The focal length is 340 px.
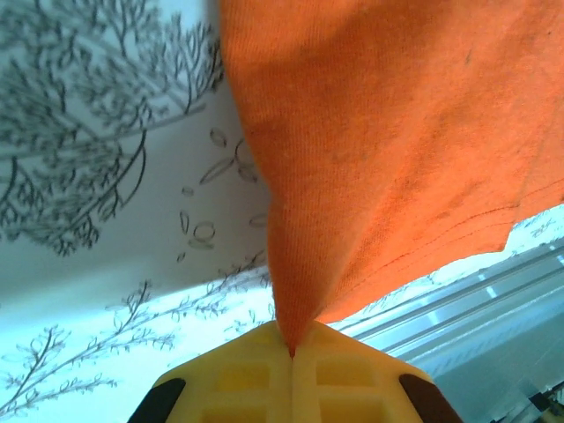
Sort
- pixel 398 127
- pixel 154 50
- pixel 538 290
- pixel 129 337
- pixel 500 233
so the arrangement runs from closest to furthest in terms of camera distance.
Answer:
pixel 154 50 < pixel 398 127 < pixel 129 337 < pixel 500 233 < pixel 538 290

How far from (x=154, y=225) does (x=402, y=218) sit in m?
0.07

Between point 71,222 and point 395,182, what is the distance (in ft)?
0.27

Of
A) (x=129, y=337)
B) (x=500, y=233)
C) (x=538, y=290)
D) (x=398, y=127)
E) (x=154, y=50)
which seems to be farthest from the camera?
(x=538, y=290)

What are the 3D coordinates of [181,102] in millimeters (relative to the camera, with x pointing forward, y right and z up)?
(69, -21, 22)

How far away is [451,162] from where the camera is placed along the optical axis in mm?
106

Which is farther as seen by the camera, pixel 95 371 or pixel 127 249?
pixel 95 371

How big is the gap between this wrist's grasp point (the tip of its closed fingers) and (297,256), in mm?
26

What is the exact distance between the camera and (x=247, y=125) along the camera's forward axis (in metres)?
0.07

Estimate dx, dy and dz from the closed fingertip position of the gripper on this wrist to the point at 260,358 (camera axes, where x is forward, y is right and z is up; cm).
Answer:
(-2.3, -0.7, 0.4)

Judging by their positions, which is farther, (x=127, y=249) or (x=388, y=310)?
(x=388, y=310)

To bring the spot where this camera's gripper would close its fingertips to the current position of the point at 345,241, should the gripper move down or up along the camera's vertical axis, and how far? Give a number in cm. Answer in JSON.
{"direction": "up", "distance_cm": 2.7}

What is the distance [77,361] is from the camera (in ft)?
0.33

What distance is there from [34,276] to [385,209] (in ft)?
0.31

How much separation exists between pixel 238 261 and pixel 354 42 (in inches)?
2.60

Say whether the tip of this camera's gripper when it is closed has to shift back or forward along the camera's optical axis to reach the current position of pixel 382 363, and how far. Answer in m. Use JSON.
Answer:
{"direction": "back", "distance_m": 0.027}

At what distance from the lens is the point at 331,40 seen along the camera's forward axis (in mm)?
69

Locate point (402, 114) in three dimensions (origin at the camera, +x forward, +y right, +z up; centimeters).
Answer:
(8.1, 2.8, 2.3)

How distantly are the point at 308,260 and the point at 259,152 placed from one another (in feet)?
0.09

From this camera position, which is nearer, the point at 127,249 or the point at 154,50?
the point at 154,50

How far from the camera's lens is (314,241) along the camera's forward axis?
8.2cm

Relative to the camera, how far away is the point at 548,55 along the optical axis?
9.5 cm

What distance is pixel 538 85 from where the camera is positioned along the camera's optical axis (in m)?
0.10

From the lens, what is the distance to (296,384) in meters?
0.06

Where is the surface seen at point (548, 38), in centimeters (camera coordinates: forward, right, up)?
(9.2, 7.1, 4.7)

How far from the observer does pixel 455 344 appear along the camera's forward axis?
0.24 m

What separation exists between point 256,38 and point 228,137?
2.2cm
